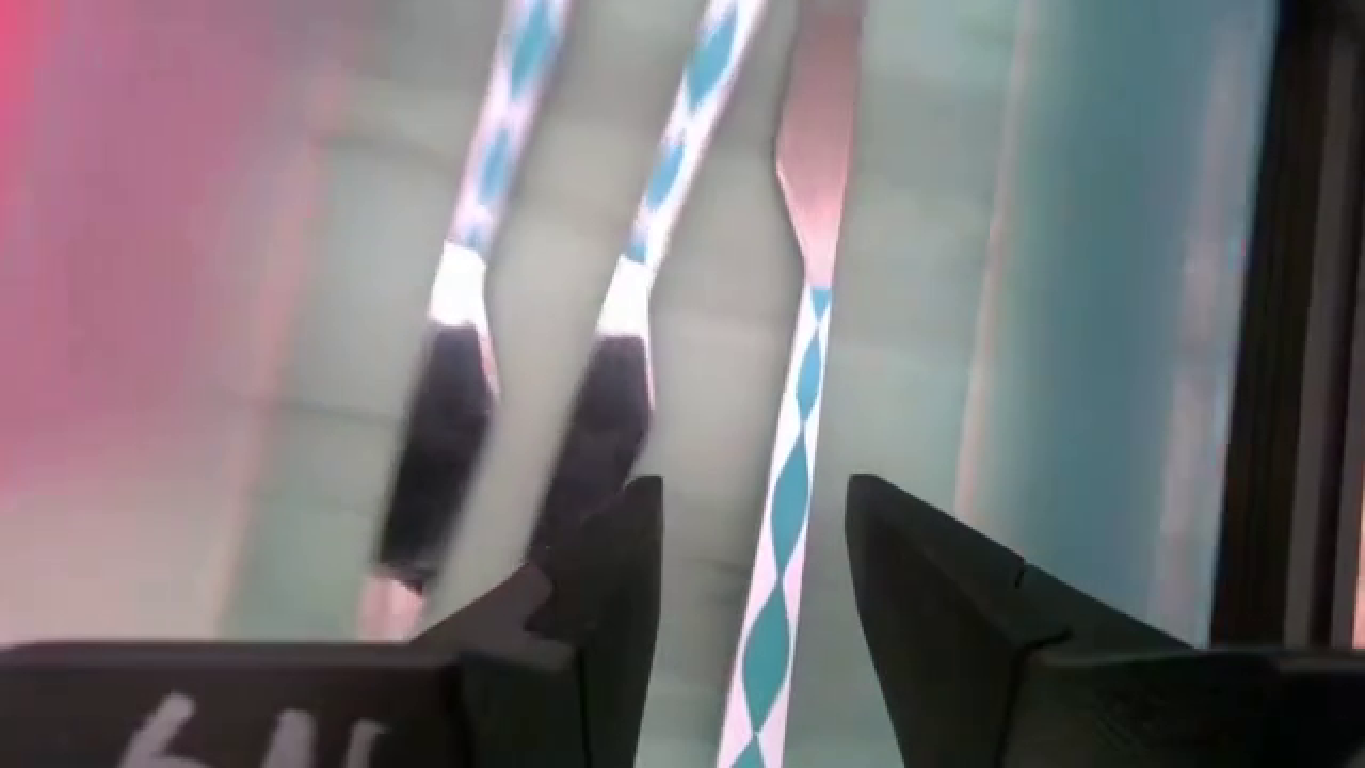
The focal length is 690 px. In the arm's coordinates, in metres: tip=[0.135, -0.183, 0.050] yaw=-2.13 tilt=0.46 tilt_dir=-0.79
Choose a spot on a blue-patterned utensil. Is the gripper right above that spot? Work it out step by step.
Blue-patterned utensil: at (822, 86)
Where the gripper would land: (709, 486)
Error right in the picture ~ 0.027 m
Error up in the picture ~ 0.098 m
Picture right, in the arm's axes = (cos(yaw), sin(yaw)) = (cos(-2.13), sin(-2.13)) = (-0.531, -0.848)
Picture up, in the arm's axes = (-sin(yaw), cos(yaw)) = (0.848, -0.531)
Move = error right * picture right + error up * picture up = 0.027 * (-0.531, -0.848) + 0.098 * (0.848, -0.531) = (0.069, -0.075) m
Target = tip + move = (0.135, -0.183) + (0.069, -0.075) = (0.204, -0.258) m
Distance to move = sqrt(0.069**2 + (-0.075)**2) = 0.102 m
Lined up (within 0.02 m)? 0.102 >= 0.02, so no
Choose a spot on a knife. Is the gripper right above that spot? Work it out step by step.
Knife: at (613, 402)
Where the gripper would land: (709, 486)
Error right in the picture ~ -0.022 m
Error up in the picture ~ 0.019 m
Picture right, in the arm's axes = (cos(yaw), sin(yaw)) = (cos(-2.13), sin(-2.13)) = (-0.531, -0.848)
Picture up, in the arm's axes = (-sin(yaw), cos(yaw)) = (0.848, -0.531)
Move = error right * picture right + error up * picture up = -0.022 * (-0.531, -0.848) + 0.019 * (0.848, -0.531) = (0.028, 0.009) m
Target = tip + move = (0.135, -0.183) + (0.028, 0.009) = (0.163, -0.174) m
Distance to move = sqrt(0.028**2 + 0.009**2) = 0.029 m
Lined up (within 0.02 m)? 0.029 >= 0.02, so no
